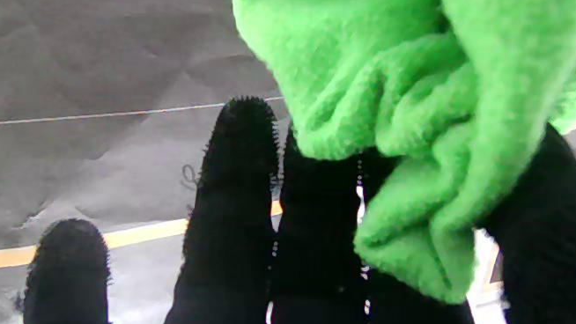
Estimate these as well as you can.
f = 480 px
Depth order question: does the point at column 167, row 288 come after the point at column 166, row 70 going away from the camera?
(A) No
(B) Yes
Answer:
(B) Yes
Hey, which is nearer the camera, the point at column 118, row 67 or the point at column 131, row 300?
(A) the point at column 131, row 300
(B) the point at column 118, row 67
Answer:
(B) the point at column 118, row 67
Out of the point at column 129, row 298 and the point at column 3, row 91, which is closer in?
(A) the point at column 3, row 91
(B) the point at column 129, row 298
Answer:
(A) the point at column 3, row 91
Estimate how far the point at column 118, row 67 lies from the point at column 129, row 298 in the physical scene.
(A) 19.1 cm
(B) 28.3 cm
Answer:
(B) 28.3 cm
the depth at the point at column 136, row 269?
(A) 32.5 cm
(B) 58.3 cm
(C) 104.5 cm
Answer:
(B) 58.3 cm
